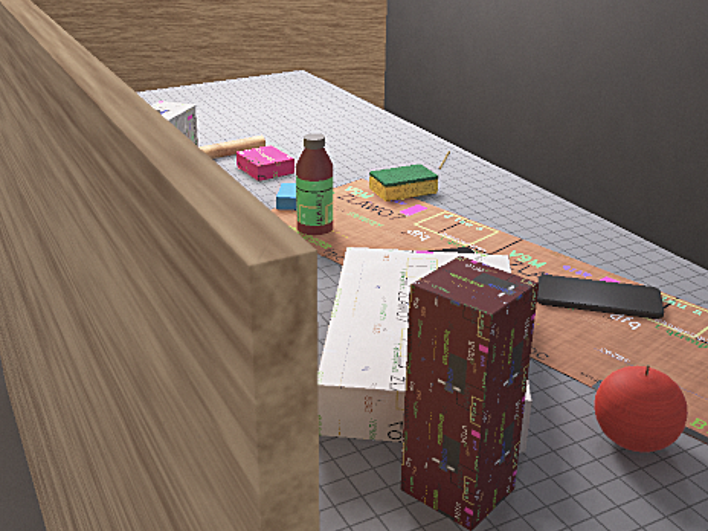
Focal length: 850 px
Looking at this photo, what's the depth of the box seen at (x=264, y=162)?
around 54.2 inches
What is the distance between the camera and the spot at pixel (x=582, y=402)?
around 33.6 inches
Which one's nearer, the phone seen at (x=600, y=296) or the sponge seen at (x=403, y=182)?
the phone
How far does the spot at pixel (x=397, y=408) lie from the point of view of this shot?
around 30.3 inches
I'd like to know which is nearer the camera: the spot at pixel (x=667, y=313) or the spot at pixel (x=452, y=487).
the spot at pixel (x=452, y=487)
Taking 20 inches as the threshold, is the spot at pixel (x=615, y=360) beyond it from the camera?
yes
